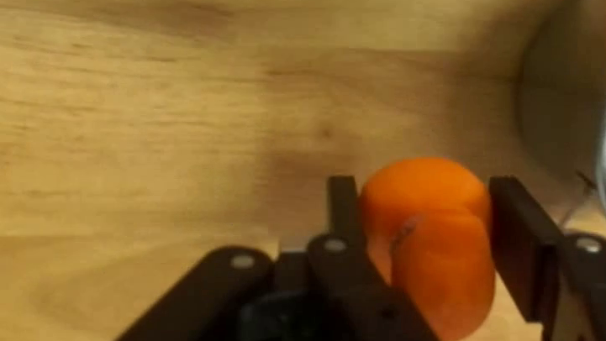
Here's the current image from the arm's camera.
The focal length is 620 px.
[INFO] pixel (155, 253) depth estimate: 0.249m
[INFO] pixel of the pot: (569, 74)
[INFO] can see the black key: false
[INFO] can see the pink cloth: false
